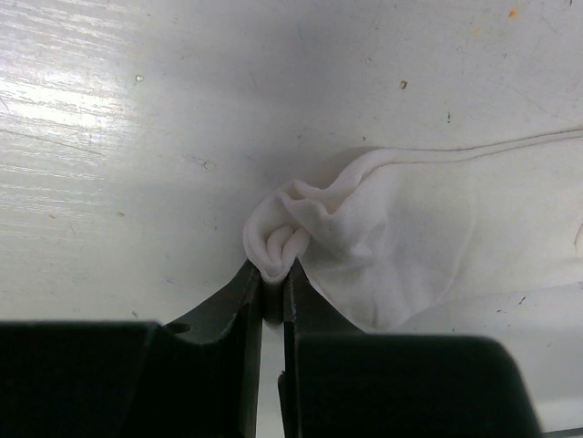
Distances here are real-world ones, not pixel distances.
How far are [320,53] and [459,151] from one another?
7.4cm

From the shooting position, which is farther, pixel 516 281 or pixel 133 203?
pixel 516 281

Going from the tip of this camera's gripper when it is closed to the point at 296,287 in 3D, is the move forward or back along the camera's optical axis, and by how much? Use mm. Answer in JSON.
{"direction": "back", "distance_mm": 44}

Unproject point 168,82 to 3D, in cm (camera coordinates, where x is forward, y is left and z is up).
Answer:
(10.8, 3.7, 4.2)

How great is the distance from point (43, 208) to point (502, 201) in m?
0.190

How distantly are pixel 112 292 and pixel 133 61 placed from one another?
0.091m

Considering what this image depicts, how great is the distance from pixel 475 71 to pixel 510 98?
2.2cm

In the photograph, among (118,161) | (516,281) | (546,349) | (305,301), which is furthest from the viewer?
(546,349)

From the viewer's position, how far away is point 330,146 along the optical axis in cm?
13.3

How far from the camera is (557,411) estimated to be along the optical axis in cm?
33.4

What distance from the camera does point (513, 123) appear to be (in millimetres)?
146

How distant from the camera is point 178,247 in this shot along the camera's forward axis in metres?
0.141

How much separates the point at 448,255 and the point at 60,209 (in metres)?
0.168

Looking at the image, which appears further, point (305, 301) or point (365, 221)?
point (365, 221)

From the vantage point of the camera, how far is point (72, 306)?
145 mm

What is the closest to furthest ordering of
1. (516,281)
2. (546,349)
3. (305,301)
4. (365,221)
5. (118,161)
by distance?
(305,301), (118,161), (365,221), (516,281), (546,349)

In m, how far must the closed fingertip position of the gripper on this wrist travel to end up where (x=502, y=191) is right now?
0.109

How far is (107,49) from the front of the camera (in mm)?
100

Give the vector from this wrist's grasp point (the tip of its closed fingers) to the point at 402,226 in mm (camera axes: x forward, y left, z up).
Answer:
(10, -56, 15)

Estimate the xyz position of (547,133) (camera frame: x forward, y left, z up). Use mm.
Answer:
(153, -112, 38)

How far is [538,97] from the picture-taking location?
0.142 metres

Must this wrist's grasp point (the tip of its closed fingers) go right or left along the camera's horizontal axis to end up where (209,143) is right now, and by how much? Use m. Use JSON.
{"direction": "left", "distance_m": 0.022}

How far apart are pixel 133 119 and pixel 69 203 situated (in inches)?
1.50

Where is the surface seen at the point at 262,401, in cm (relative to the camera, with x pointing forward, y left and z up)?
(6.0, 0.5, -3.1)

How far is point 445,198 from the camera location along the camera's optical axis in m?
0.157

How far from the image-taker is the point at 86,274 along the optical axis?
138 mm

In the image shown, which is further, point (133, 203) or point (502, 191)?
point (502, 191)
